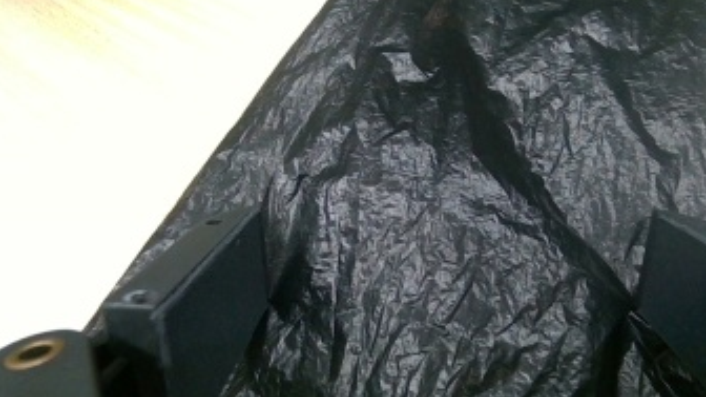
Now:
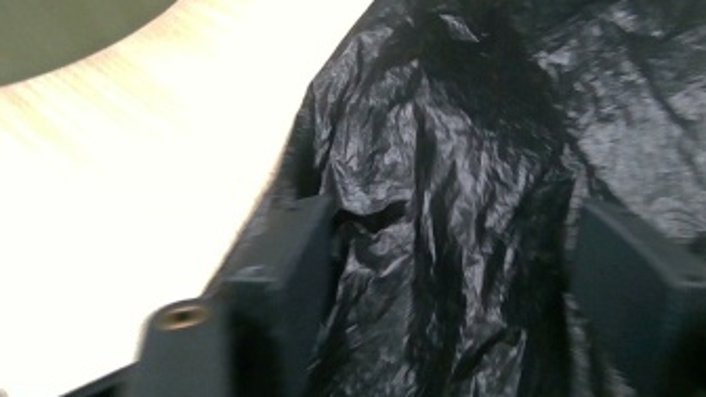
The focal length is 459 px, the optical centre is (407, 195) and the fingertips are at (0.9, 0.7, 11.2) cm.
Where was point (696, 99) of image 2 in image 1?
[676, 130]
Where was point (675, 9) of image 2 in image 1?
[654, 19]
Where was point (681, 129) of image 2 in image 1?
[660, 165]
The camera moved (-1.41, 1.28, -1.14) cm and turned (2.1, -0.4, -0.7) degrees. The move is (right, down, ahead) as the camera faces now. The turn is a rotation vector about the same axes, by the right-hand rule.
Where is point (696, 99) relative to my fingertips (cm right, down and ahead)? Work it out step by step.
Match in image 1: (676, 130)
Lens distortion: small
With the camera's turn undone = (676, 130) rotated by (-2.1, 0.4, 0.7) degrees = (680, 150)
Disparity in y = 150 − 99 = 51 px
Pixels from centre = 150 − 195 = -45 px
Depth = (focal length × move down − pixels from centre × move ahead) ÷ disparity = (459 × 1.28 − (-45) × (-1.14)) ÷ 51 = (587.52 − 51.3) ÷ 51 = 536.22 ÷ 51 = 10.5 cm
Right of the camera = (x − centre x) × depth ÷ focal length = (696 − 407) × 10.5 ÷ 459 = 6.6 cm
Down from the camera = (y − centre y) × depth ÷ focal length = (99 − 195) × 10.5 ÷ 459 = -2.2 cm
From the fingertips = (right, down, depth) − fingertips = (6.6, -2.2, 10.5) − (0.9, 0.7, 11.2) = (5.7, -2.9, -0.7) cm
Would closing now pinch that exact spot? no
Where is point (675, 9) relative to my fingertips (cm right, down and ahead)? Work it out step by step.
Match in image 1: (654, 19)
Lens distortion: small
With the camera's turn undone = (654, 19) rotated by (-2.1, 0.4, 0.7) degrees = (657, 40)
Disparity in y = 40 − 9 = 31 px
Pixels from centre = 40 − 195 = -155 px
Depth = (focal length × move down − pixels from centre × move ahead) ÷ disparity = (459 × 1.28 − (-155) × (-1.14)) ÷ 31 = (587.52 − 176.7) ÷ 31 = 410.82 ÷ 31 = 13.3 cm
Right of the camera ≈ 7.9 cm
Down from the camera ≈ -5.5 cm
From the fingertips = (right, down, depth) − fingertips = (7.9, -5.5, 13.3) − (0.9, 0.7, 11.2) = (7.0, -6.2, 2.1) cm
Would closing now pinch that exact spot? no
